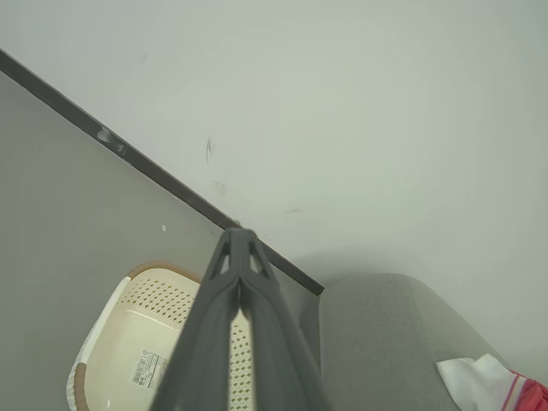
What is the distance between the spot at pixel x=374, y=378 and the spot at pixel x=471, y=66, measured point to point, in centimetres?
=> ~55.1 centimeters
By how much does the camera's distance to the spot at pixel x=374, y=378 exceed its distance to the spot at pixel x=3, y=205, in centimetres?
=> ~11.7 centimeters
From the camera's point of view, is the spot at pixel x=156, y=182 or the spot at pixel x=471, y=66 farther away?
=> the spot at pixel x=156, y=182
Could you estimate how far the spot at pixel x=77, y=206 is from the camera, in centimetres?
=> ~49.3 centimeters
In this picture, how far from the camera is the spot at pixel x=255, y=141, in centimetres?
=> ~58.2 centimeters
Check whether the distance from the camera to the spot at pixel x=453, y=262 is below 170 centimeters.
=> yes
